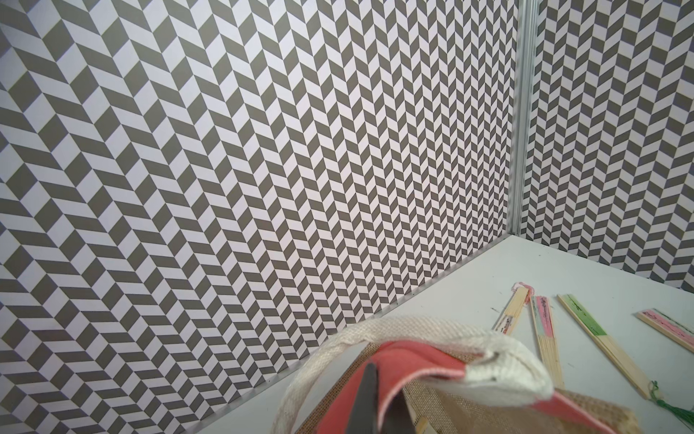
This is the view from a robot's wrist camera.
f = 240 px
Q1. checking depth order, the point at (437, 78) or the point at (172, 226) nearer the camera?
A1. the point at (172, 226)

Q2. How far does the point at (550, 281) lie from the point of view of this shot? In inches, please. A rough figure will do. Write numbers in words.
A2. twenty-three inches

Q3. Let me know the depth of the point at (616, 295). In inches, please. A rough figure will do. Write numbers in words.
A3. twenty inches

Q4. For the point at (542, 135) and the point at (280, 47), whose distance to the camera is larger?
A4. the point at (542, 135)

Q5. Give me the depth of the point at (129, 357). In inches, please. A rough figure will do. Write numbers in words.
A5. fifteen inches

Q6. Tell me the distance between the point at (616, 295) and the point at (550, 281). In inches, please. A rough figure will do. Write numbers in words.
A6. five inches

